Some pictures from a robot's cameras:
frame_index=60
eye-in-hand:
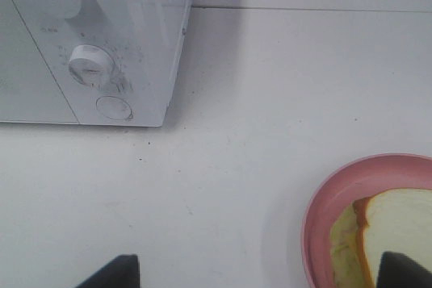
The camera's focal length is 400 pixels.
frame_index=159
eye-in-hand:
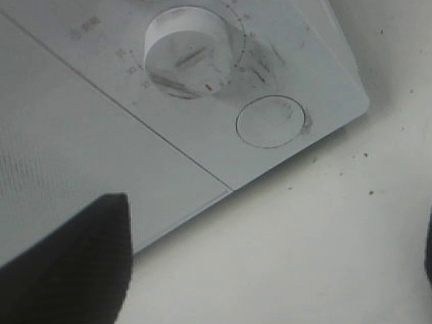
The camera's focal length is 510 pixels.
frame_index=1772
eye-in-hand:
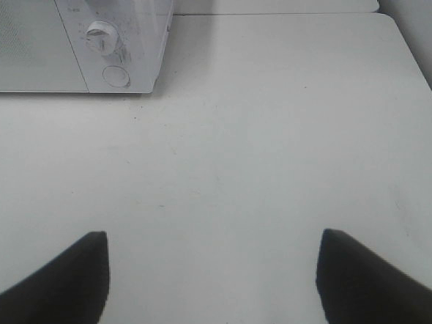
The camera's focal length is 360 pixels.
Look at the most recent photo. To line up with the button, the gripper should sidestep left.
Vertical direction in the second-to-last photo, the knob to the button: down.
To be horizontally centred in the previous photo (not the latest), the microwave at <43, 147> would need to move right.
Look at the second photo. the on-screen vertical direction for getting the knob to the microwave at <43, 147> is down
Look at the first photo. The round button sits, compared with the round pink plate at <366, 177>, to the left in the photo.
